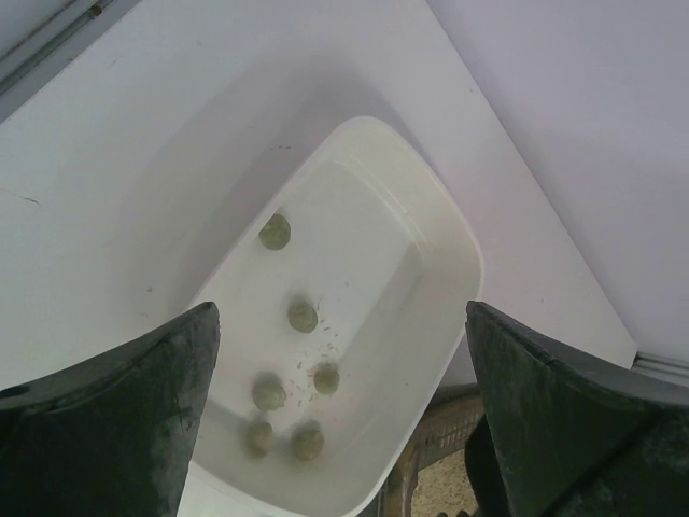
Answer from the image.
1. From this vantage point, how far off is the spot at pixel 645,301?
82.7 cm
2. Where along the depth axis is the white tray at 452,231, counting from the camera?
50.7 cm
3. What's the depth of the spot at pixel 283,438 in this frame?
44.6 cm
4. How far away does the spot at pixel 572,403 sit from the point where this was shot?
7.8 cm
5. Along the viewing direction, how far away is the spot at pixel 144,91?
35.9 cm
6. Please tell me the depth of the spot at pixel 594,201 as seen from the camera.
68.1 cm
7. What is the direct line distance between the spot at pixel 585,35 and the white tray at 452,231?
27.1 cm
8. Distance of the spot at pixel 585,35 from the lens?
48.0 cm
